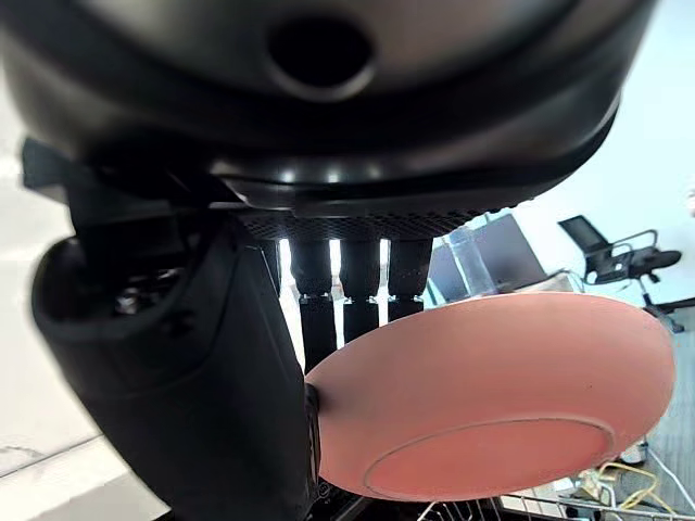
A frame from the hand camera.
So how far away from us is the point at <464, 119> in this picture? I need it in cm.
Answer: 5.0
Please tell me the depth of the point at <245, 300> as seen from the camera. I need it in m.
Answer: 0.061
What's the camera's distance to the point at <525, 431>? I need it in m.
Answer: 0.132
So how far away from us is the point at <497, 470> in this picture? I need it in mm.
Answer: 156
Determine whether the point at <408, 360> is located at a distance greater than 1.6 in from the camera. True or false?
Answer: true
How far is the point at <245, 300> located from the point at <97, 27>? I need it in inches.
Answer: 1.7
